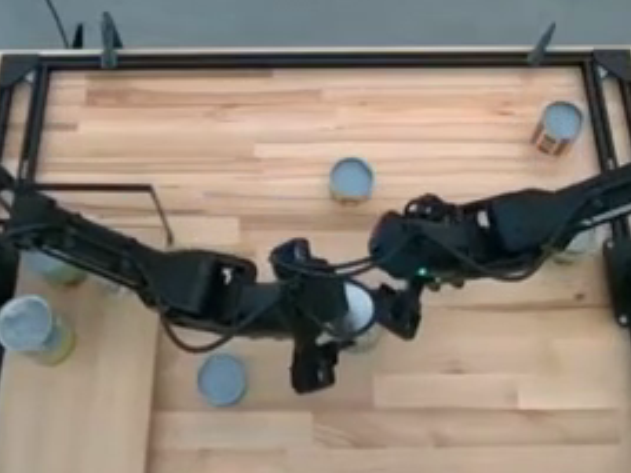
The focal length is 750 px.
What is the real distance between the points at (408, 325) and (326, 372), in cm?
11.1
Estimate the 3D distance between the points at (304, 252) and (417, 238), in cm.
18.0
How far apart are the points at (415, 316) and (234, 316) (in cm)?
23.2
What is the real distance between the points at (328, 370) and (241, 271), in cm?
16.0
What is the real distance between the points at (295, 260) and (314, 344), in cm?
10.2
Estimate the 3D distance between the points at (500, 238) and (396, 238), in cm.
10.7
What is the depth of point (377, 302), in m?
0.884
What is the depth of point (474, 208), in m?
0.808
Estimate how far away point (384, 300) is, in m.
0.876
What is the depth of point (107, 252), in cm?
71.7
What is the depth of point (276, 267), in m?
0.926
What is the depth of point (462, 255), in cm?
79.0
